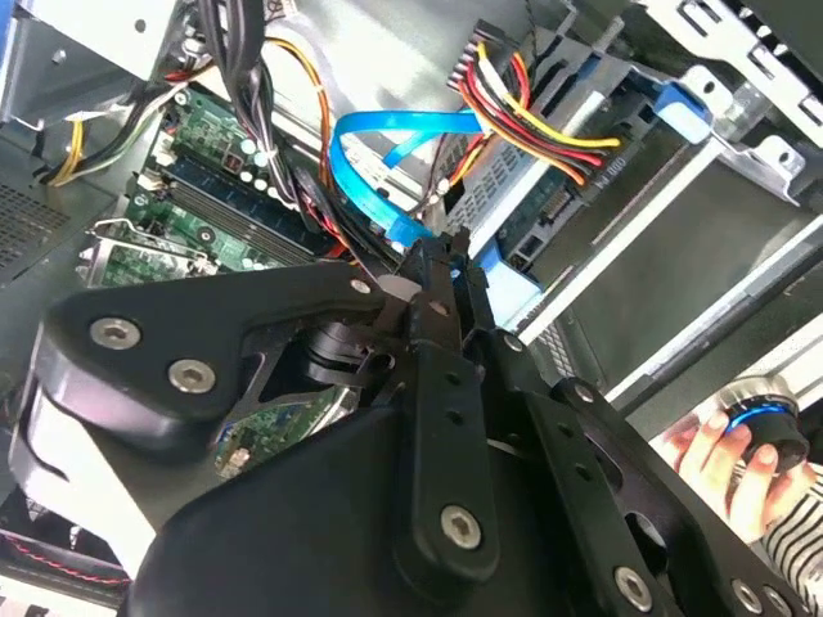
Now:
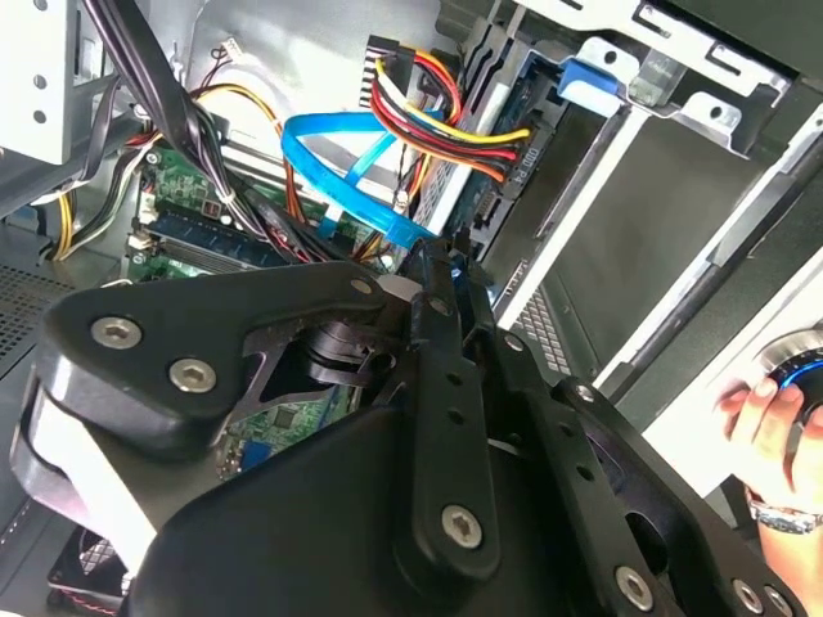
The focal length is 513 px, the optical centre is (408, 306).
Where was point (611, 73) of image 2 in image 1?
[704, 103]
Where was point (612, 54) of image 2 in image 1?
[711, 85]
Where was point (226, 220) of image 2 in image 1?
[246, 177]
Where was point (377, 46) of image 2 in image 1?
[485, 31]
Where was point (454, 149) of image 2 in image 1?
[539, 144]
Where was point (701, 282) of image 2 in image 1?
[735, 309]
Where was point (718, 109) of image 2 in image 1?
[786, 155]
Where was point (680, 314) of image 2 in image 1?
[709, 336]
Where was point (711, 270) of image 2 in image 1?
[746, 300]
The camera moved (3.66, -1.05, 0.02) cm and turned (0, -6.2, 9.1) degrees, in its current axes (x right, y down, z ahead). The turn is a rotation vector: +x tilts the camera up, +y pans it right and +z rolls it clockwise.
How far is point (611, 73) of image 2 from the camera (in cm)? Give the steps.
Same point in image 1: (704, 103)
Lens distortion: small
Corrected for the turn = (704, 103) rotated by (0, 6.2, -9.1) degrees = (743, 37)
Disparity in x = 743 − 611 = 132 px
Pixels from centre = 743 − 408 = 335 px
Depth = (focal length × move right − pixels from centre × move ahead) / disparity = (513 × 3.66 − 335 × 0.02) / 132 = (1877.58 − 6.7) / 132 = 1870.88 / 132 = 14.2 cm
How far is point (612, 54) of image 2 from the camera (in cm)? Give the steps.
Same point in image 1: (711, 85)
Lens distortion: small
Corrected for the turn = (711, 85) rotated by (0, 6.2, -9.1) degrees = (748, 17)
Disparity in x = 748 − 612 = 136 px
Pixels from centre = 748 − 408 = 340 px
Depth = (focal length × move right − pixels from centre × move ahead) / disparity = (513 × 3.66 − 340 × 0.02) / 136 = (1877.58 − 6.8) / 136 = 1870.78 / 136 = 13.8 cm
